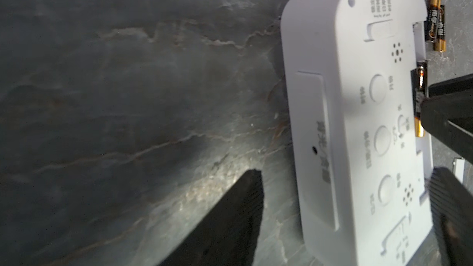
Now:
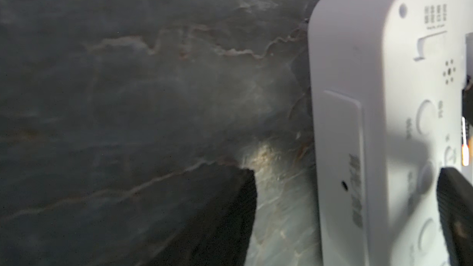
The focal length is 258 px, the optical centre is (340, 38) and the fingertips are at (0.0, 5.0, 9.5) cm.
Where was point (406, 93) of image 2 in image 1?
[358, 67]
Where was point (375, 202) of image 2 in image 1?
[338, 157]
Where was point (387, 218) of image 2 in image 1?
[348, 169]
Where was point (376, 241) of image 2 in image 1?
[341, 190]
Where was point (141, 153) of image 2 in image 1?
[142, 124]
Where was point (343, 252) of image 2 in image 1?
[316, 211]
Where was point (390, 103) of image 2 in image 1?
[345, 74]
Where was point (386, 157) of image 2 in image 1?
[344, 117]
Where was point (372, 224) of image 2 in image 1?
[337, 177]
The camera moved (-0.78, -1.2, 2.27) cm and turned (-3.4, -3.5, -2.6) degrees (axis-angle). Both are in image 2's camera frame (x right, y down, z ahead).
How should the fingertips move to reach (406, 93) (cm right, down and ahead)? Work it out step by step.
Same point in image 1: (358, 67)
Lens distortion: small
With the camera's turn undone = (358, 67) rotated by (3.4, 3.5, 2.6) degrees = (373, 53)
Shift in y = 53 - 93 = -40 px
Pixels from centre = 53 - 38 = 15 px
Depth = (focal length × move down - pixels from centre × move ahead) / shift = (258 × (-1.2) - 15 × 2.27) / (-40) = (-309.6 - 34.05) / (-40) = -343.65 / (-40) = 8.6 cm
Right of the camera = (x - centre x) × depth / focal length = (406 - 340) × 8.6 / 258 = 2.2 cm
Down from the camera = (y - centre y) × depth / focal length = (93 - 38) × 8.6 / 258 = 1.8 cm
From the fingertips = (right, down, depth) - fingertips = (2.2, 1.8, 8.6) - (0.0, 5.0, 9.5) = (2.2, -3.2, -0.9) cm
Would closing now pinch that exact spot? no
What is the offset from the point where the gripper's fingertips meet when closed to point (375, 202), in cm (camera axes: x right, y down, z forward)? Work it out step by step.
Same point in image 1: (338, 157)
Lens distortion: small
With the camera's turn undone = (338, 157) rotated by (3.4, 3.5, 2.6) degrees = (349, 139)
Shift in y = 139 - 202 = -63 px
Pixels from centre = 139 - 38 = 101 px
Depth = (focal length × move down - pixels from centre × move ahead) / shift = (258 × (-1.2) - 101 × 2.27) / (-63) = (-309.6 - 229.27) / (-63) = -538.87 / (-63) = 8.6 cm
Right of the camera ≈ 1.2 cm
Down from the camera ≈ 5.1 cm
From the fingertips = (right, down, depth) - fingertips = (1.2, 5.1, 8.6) - (0.0, 5.0, 9.5) = (1.2, 0.1, -0.9) cm
Would closing now pinch that exact spot? yes
